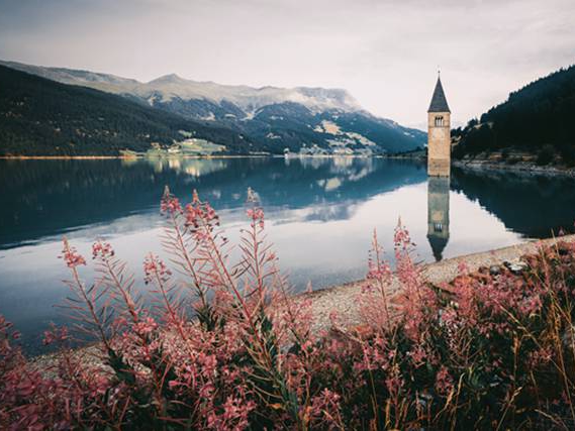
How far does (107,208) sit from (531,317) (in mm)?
44161

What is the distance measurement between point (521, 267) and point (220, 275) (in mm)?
11714

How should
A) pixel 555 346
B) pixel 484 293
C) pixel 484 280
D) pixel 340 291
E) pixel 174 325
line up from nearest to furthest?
pixel 174 325 < pixel 555 346 < pixel 484 293 < pixel 484 280 < pixel 340 291

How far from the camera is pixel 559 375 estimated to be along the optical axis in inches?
141

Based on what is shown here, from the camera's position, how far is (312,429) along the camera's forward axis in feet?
9.70

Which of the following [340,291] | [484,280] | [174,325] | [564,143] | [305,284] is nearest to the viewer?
[174,325]

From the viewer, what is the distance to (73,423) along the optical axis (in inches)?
92.5

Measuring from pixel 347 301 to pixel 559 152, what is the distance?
289ft

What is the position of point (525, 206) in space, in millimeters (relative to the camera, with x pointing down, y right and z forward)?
(-963, 25369, 33926)

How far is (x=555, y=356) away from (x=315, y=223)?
25389mm

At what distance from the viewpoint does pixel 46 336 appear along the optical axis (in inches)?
105

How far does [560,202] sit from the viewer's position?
1360 inches

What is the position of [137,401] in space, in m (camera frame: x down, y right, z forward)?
(1.58, -1.27, 2.79)

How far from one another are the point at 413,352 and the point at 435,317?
132cm

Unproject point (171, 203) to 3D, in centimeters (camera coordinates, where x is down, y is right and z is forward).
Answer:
(-10, -97, 275)

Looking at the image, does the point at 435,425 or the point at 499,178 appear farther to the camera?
the point at 499,178

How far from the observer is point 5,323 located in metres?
2.56

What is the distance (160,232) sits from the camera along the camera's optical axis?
85.3 ft

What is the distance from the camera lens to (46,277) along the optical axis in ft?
55.6

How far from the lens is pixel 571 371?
3.68 m

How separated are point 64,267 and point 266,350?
1975 centimetres

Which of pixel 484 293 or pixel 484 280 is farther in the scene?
pixel 484 280
